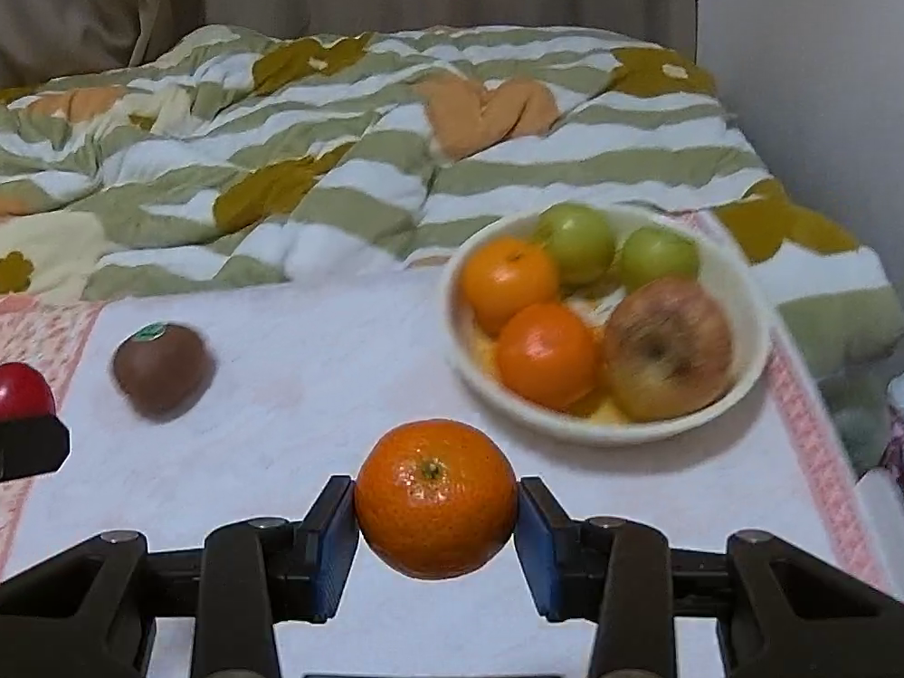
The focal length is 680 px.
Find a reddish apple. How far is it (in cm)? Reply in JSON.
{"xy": [669, 348], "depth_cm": 32.0}
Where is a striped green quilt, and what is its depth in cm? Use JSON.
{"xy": [260, 157], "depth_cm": 97.5}
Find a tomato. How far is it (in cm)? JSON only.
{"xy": [13, 394], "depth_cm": 18.0}
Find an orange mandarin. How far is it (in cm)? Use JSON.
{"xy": [436, 511], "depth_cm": 12.3}
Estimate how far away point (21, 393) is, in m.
0.181
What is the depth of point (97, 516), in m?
0.341
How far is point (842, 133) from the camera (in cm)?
87.0
